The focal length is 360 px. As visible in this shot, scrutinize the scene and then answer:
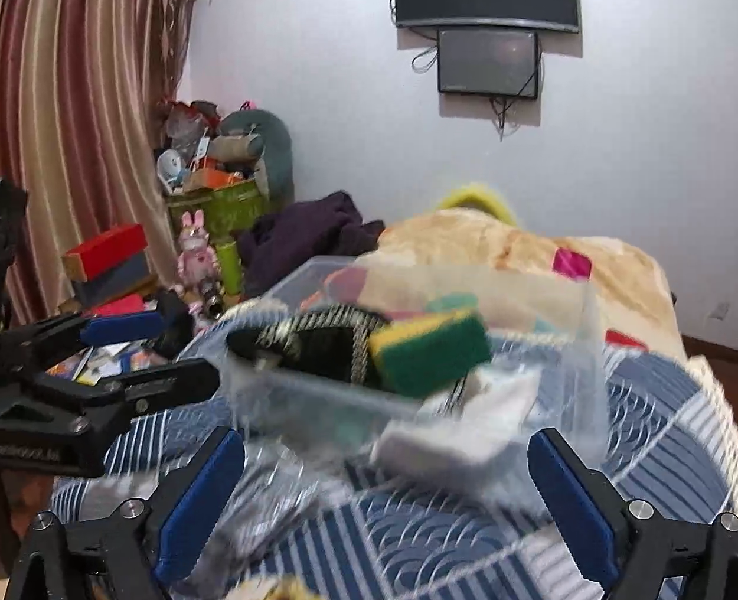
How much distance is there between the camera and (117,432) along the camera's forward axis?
94mm

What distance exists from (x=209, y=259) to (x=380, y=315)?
3.262ft

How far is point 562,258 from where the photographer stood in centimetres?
67.3

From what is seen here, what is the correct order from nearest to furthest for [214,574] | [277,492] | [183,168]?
[214,574], [277,492], [183,168]

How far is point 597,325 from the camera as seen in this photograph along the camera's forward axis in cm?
19.7

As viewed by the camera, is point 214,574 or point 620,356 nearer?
point 214,574

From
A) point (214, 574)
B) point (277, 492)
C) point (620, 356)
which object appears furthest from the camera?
point (620, 356)

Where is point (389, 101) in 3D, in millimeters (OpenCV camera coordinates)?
(84, -883, 1447)

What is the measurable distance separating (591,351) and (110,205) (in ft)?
6.35

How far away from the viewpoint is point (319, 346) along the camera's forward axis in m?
0.21

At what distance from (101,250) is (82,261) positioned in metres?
0.08

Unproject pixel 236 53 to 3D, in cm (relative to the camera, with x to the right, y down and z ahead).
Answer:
(-73.9, -138.6, 159.4)

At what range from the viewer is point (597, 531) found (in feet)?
0.18

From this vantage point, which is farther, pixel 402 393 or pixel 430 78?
pixel 430 78

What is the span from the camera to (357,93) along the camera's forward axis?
148.4 centimetres

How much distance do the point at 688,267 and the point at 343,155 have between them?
168.5 centimetres

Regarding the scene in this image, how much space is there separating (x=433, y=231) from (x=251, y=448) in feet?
2.18

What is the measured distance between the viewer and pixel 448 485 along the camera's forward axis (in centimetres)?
18.9

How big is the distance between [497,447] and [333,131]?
1.73 meters

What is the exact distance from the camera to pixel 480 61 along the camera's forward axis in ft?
3.76

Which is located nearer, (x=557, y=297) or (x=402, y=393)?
(x=402, y=393)

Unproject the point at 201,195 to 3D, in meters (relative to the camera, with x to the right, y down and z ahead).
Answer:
(-0.751, -0.484, 1.479)

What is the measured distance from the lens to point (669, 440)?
17.0 centimetres
